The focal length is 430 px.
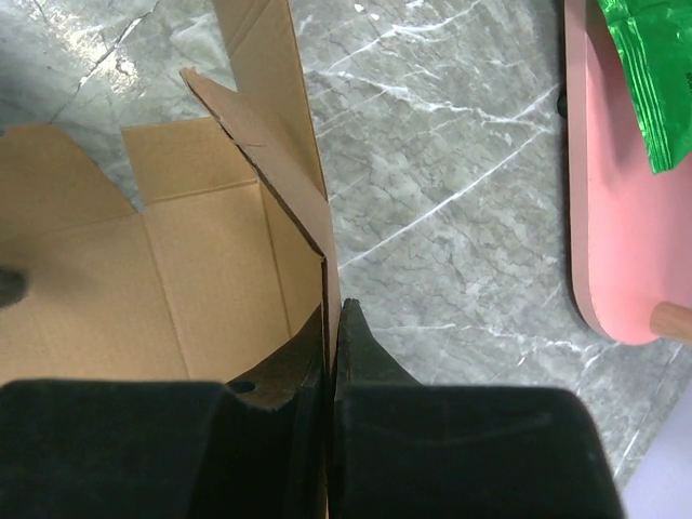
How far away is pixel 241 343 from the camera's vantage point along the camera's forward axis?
0.24 m

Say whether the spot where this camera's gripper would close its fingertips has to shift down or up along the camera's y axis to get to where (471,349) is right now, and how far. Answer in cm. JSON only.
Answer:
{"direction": "down", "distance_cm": 5.1}

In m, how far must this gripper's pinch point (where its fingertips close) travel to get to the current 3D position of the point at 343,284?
0.11

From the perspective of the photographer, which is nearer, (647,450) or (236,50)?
(236,50)

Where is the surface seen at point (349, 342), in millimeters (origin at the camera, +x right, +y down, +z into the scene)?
(-1, 20, 102)

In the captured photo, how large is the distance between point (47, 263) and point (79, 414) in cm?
19.6

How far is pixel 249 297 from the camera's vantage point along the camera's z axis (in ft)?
0.76

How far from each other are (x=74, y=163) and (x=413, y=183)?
17.9cm

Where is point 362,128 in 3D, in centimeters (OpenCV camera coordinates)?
(0.5, -7.4, 24.3)

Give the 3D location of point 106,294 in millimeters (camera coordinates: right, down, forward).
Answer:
(-119, 18, 203)

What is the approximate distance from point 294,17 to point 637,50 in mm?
194

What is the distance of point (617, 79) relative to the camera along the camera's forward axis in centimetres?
28.3

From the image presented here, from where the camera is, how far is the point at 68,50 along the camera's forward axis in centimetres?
17.9

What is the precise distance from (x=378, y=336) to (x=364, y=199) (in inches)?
3.54

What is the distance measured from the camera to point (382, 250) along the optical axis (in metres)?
0.27

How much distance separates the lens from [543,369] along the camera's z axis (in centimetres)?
35.8

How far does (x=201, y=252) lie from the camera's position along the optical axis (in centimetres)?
21.7

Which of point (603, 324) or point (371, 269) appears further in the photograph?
point (603, 324)

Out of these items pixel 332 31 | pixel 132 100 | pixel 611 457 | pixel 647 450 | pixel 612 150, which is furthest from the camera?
pixel 647 450

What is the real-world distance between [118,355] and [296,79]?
0.16 metres

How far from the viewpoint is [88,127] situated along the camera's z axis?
0.19 metres

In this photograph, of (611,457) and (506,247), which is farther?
(611,457)

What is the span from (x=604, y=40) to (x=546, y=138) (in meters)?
0.07

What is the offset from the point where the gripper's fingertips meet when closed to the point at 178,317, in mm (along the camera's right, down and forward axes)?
(-85, 13, 70)

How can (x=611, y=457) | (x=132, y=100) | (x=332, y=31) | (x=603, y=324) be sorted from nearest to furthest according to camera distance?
(x=132, y=100) < (x=332, y=31) < (x=603, y=324) < (x=611, y=457)

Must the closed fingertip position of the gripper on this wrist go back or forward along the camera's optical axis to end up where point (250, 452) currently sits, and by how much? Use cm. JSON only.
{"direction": "back", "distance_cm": 10.6}

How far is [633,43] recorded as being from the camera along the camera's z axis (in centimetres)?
24.0
